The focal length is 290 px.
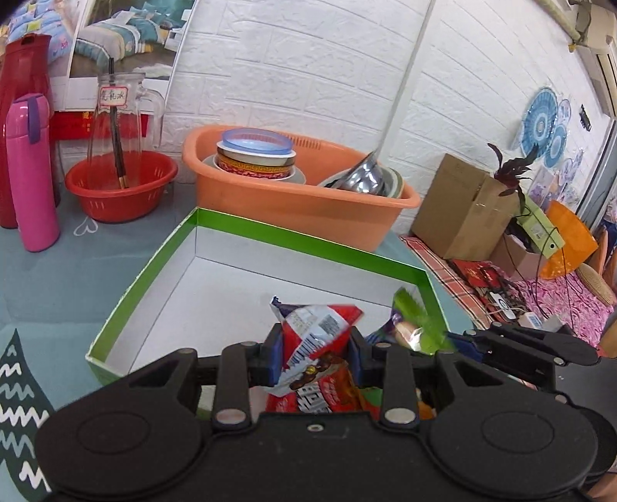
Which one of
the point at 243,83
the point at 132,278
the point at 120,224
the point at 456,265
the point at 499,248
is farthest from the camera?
the point at 499,248

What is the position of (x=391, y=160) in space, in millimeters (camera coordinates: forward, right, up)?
(625, 177, 242)

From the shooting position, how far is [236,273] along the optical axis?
32.5cm

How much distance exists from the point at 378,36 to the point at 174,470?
630 mm

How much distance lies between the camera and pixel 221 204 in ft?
0.966

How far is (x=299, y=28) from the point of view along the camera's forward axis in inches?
14.57

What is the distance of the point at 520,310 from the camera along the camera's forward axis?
624 millimetres

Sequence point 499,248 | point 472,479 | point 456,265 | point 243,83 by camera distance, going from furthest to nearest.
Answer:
point 499,248, point 456,265, point 243,83, point 472,479

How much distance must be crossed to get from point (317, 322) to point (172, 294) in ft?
0.654

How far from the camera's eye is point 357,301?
1.141 feet

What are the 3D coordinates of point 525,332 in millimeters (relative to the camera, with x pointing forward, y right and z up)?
(154, 143, -46)

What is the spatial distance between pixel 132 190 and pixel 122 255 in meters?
0.081

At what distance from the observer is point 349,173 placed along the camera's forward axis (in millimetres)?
328

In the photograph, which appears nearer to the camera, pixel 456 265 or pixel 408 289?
pixel 408 289

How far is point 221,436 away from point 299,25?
21.57 inches

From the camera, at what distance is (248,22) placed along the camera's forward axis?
336 mm

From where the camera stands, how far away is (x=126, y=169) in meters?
0.355

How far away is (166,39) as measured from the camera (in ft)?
0.943

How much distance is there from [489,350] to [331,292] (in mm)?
212

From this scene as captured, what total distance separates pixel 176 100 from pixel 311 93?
24.3 cm

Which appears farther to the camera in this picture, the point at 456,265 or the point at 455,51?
the point at 456,265

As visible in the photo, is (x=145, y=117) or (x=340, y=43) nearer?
(x=145, y=117)

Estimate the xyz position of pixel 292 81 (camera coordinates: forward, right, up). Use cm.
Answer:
(43.7, -4.2, 32.7)
